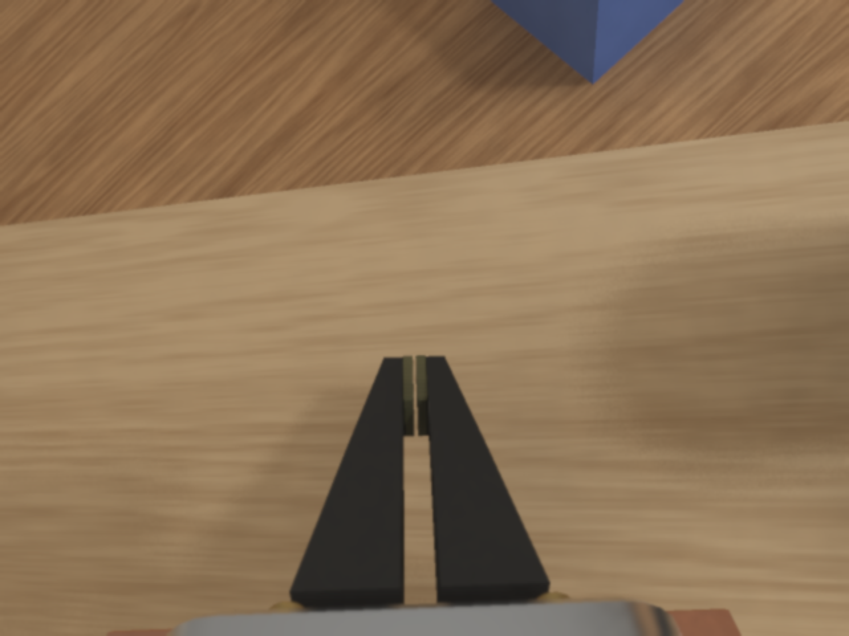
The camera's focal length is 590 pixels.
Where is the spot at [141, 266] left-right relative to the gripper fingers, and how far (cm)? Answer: 9.7 cm to the left.
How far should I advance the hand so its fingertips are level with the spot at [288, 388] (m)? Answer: Approx. 0.037 m.
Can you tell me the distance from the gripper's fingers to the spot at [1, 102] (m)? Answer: Approx. 0.229 m.
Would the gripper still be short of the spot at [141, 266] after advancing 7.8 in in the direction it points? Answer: No.
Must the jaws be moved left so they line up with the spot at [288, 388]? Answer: Yes.
